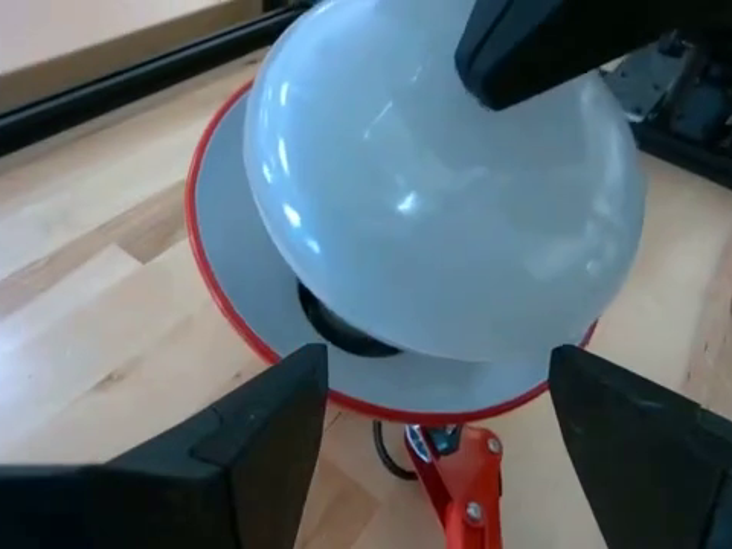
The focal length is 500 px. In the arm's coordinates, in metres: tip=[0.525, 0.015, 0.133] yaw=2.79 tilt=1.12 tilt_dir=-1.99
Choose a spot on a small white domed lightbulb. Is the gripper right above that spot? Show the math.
Small white domed lightbulb: at (436, 199)
Where the gripper would land: (441, 364)
Gap right in the image ≈ -0.007 m
Gap up in the image ≈ 0.014 m
Image right, in the arm's axes = (cos(yaw), sin(yaw)) = (cos(2.79), sin(2.79)) = (-0.939, 0.344)
Image up, in the arm's axes = (-sin(yaw), cos(yaw)) = (-0.344, -0.939)
Move = gap right × image right + gap up × image up = -0.007 × (-0.939, 0.344) + 0.014 × (-0.344, -0.939) = (0.002, -0.016) m
Target = tip + move = (0.525, 0.015) + (0.002, -0.016) = (0.527, -0.001) m
Distance to move = √(0.002² + (-0.016)²) = 0.016 m
Lined up (within 0.02 m)? 0.016 < 0.02, so yes
